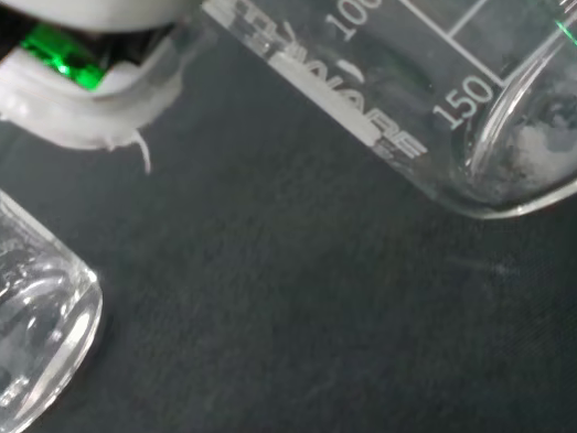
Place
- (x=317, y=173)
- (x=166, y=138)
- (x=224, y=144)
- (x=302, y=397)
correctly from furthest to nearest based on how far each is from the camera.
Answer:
(x=166, y=138) → (x=224, y=144) → (x=317, y=173) → (x=302, y=397)

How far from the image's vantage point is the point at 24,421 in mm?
181

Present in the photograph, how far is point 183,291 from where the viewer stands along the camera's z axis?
18.7 centimetres

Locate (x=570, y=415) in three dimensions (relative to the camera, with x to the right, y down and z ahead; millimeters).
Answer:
(45, 32, 110)

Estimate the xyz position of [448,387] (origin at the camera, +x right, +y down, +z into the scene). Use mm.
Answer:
(29, 31, 124)

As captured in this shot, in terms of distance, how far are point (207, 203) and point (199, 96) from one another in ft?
0.239

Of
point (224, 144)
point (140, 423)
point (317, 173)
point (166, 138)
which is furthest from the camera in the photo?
point (166, 138)

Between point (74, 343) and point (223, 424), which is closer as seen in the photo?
point (223, 424)

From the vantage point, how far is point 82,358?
7.44 inches

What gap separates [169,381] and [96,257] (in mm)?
74

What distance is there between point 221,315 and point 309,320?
0.028 metres

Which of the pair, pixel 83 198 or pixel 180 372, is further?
pixel 83 198

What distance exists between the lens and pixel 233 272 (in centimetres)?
18.0

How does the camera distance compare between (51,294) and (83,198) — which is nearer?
(51,294)

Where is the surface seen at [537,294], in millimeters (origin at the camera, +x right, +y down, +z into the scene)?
(46, 15, 128)

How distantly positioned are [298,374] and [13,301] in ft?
0.316

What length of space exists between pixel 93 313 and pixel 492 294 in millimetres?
117

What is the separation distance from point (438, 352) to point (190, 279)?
0.081 m

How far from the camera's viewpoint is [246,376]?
0.153m

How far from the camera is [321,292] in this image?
15.8 centimetres

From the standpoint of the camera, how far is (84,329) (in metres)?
0.193

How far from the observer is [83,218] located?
24.9 cm

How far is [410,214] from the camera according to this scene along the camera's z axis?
0.523 ft
